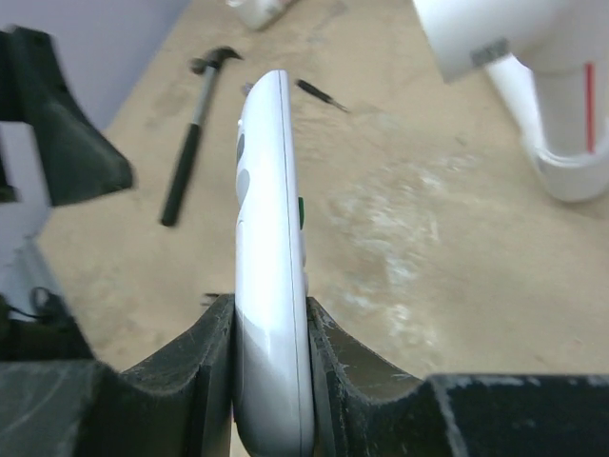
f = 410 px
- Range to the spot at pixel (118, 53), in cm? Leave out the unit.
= 65.4
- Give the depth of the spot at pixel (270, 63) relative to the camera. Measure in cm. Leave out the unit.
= 46.9
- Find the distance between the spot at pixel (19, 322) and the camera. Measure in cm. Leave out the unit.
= 43.3
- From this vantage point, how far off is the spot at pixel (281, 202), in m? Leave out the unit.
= 0.133
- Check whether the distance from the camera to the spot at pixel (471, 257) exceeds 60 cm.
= No
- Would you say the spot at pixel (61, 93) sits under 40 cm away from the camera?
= Yes
